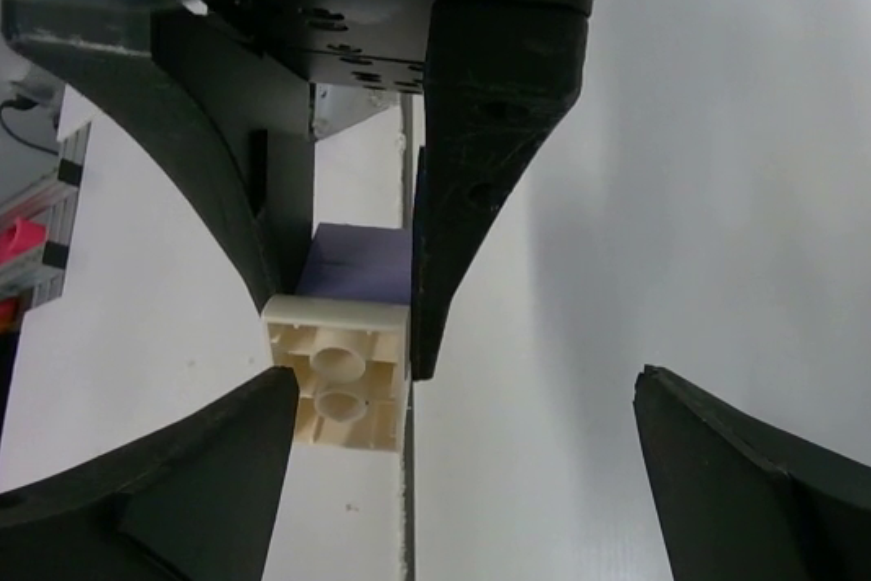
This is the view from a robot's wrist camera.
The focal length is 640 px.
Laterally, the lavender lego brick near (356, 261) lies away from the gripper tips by 3 centimetres left.
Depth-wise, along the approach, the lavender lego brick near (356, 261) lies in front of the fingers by 4 centimetres.
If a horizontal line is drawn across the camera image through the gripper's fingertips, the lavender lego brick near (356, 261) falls above it.
